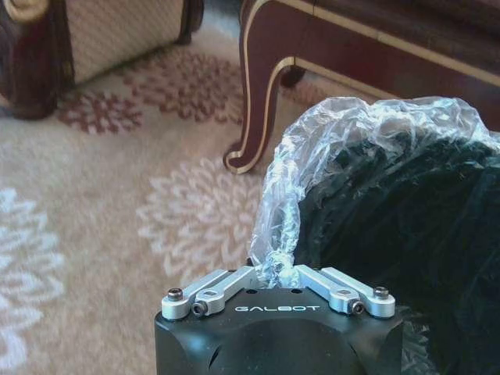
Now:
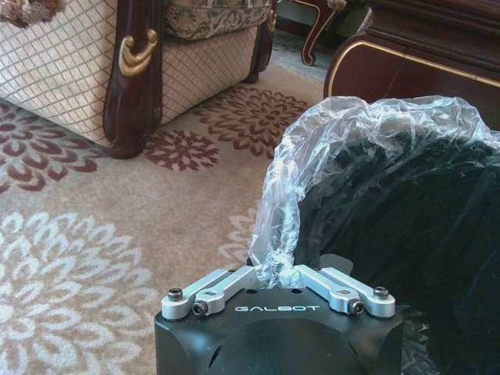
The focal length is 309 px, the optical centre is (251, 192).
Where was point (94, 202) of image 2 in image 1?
out of view
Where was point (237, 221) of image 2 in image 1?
[157, 183]
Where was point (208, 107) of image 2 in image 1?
[133, 68]
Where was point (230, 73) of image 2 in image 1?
[156, 31]
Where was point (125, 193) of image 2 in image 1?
[30, 156]
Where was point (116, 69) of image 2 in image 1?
[2, 11]
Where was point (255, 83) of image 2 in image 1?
[187, 45]
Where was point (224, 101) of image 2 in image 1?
[151, 63]
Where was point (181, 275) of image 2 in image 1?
[93, 238]
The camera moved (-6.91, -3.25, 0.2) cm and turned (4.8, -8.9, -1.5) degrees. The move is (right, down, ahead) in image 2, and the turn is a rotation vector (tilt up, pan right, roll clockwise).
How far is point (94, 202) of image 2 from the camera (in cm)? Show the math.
In image 1: out of view, so can't triangulate
Depth by eye ≈ 68.4 cm
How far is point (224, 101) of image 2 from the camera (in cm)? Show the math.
In image 1: (151, 63)
Lens distortion: small
Without the rotation = (151, 63) rotated by (-4.8, 8.9, 1.5) degrees = (207, 95)
Parallax in x = 207 - 224 = -17 px
Pixels from centre = 207 - 251 = -44 px
Depth = (focal length * move right - pixels from centre * move ahead) / parallax = (309 * (-6.91) - (-44) * 0.2) / (-17) = (-2135.19 - (-8.8)) / (-17) = -2126.39 / (-17) = 125.1 cm
